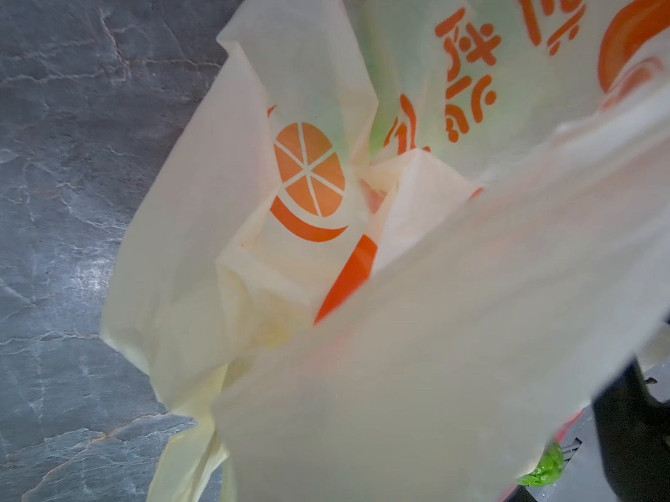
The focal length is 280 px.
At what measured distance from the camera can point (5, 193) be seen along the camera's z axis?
0.320ft

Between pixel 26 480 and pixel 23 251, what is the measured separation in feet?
0.419

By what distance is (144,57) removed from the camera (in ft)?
0.337

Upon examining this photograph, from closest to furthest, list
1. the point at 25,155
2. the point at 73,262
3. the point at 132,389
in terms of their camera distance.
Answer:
the point at 25,155
the point at 73,262
the point at 132,389

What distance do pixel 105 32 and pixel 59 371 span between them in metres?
0.147

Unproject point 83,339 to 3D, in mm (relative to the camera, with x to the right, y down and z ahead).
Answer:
(-126, 41, 131)

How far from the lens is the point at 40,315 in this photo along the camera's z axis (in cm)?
11.8

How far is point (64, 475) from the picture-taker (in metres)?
0.153

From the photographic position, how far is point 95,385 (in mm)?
142

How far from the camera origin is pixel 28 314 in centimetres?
11.6

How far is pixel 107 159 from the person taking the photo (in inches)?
4.30

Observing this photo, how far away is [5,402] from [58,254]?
0.078 m

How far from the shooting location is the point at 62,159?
0.335ft

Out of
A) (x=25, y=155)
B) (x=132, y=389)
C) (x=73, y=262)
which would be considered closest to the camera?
(x=25, y=155)

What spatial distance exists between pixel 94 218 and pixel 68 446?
127mm

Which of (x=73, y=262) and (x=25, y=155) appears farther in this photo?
(x=73, y=262)

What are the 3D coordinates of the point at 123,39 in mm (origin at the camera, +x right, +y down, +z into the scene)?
(-81, -76, 98)

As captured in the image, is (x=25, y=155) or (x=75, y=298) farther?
(x=75, y=298)

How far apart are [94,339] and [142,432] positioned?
70mm

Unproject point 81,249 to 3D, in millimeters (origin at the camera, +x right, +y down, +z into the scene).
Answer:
(-114, 0, 116)

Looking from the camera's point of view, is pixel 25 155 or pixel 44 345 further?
pixel 44 345

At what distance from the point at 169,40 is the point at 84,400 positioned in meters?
0.173

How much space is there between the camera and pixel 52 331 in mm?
123
